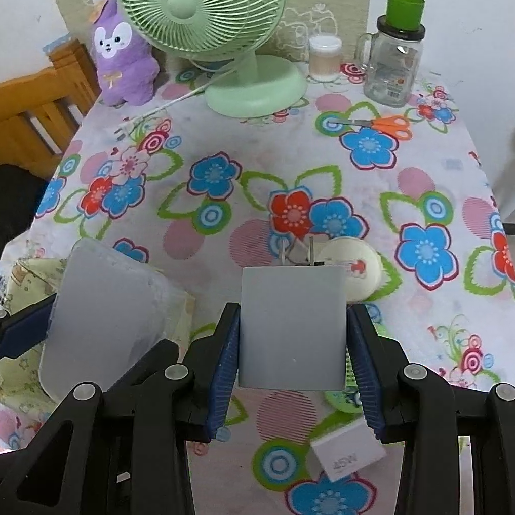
The distance between the lens and the case is 0.110 metres.
From the image, the width of the grey plug-in charger block is estimated at 0.037 metres.
Checking the flowered table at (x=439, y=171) against the grey plug-in charger block, the farther from the camera turns out to be the flowered table.
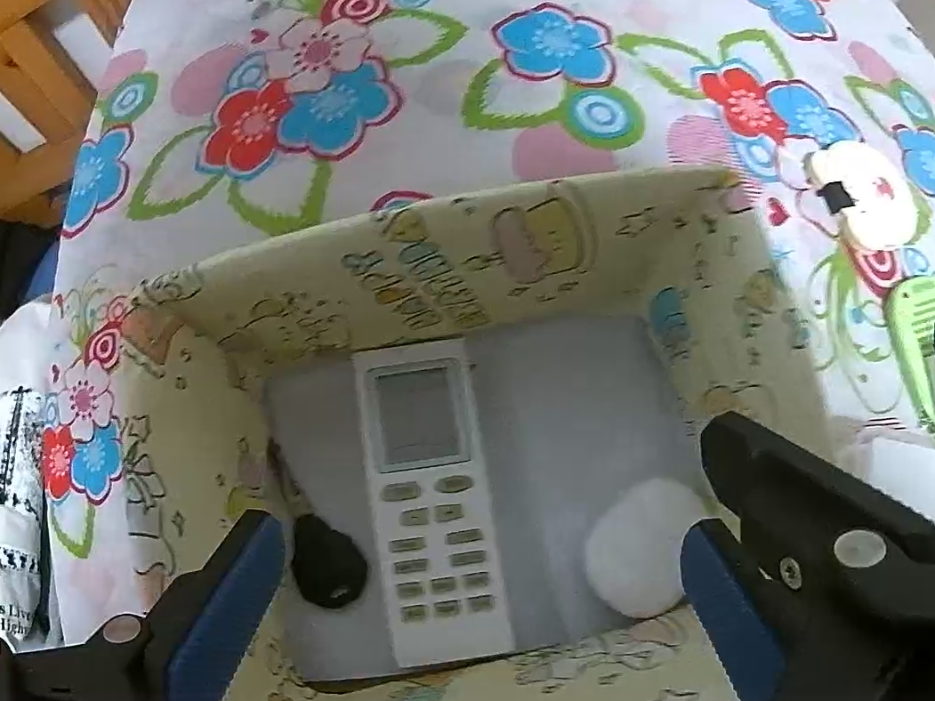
The distance between the lens and the white remote control is 0.192 metres.
From the image, the width of the white remote control is estimated at 0.043 metres.
